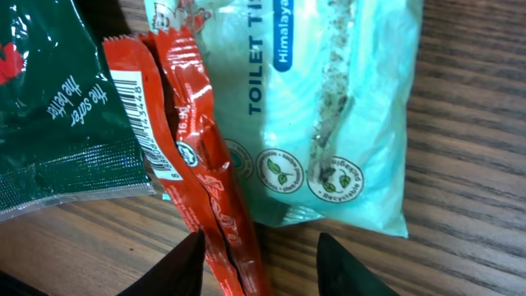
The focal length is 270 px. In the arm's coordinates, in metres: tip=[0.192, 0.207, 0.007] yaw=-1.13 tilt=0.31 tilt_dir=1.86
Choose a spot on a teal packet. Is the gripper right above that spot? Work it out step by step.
Teal packet: at (309, 60)
Going straight down, the gripper lands at: (259, 245)
Error right in the image ≈ 0.015 m
Error up in the image ≈ 0.064 m
Image right, in the arm's axes = (cos(yaw), sin(yaw)) = (cos(-1.13), sin(-1.13)) = (0.427, -0.904)
Image up, in the arm's axes = (-sin(yaw), cos(yaw)) = (0.904, 0.427)
Move = error right * image right + error up * image up = 0.015 * (0.427, -0.904) + 0.064 * (0.904, 0.427) = (0.064, 0.014) m
New position = tip + move = (0.192, 0.207) + (0.064, 0.014) = (0.256, 0.221) m
Distance to move = sqrt(0.064^2 + 0.014^2) = 0.066 m
Lined up (within 0.02 m)? 0.066 >= 0.02, so no
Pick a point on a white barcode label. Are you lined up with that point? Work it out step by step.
White barcode label: at (126, 79)
Going straight down, the gripper lands at: (259, 245)
Error right in the image ≈ -0.030 m
Error up in the image ≈ 0.059 m
Image right, in the arm's axes = (cos(yaw), sin(yaw)) = (cos(-1.13), sin(-1.13)) = (0.427, -0.904)
Image up, in the arm's axes = (-sin(yaw), cos(yaw)) = (0.904, 0.427)
Move = error right * image right + error up * image up = -0.030 * (0.427, -0.904) + 0.059 * (0.904, 0.427) = (0.041, 0.052) m
New position = tip + move = (0.192, 0.207) + (0.041, 0.052) = (0.233, 0.259) m
Distance to move = sqrt(0.041^2 + 0.052^2) = 0.066 m
Lined up (within 0.02 m)? 0.066 >= 0.02, so no
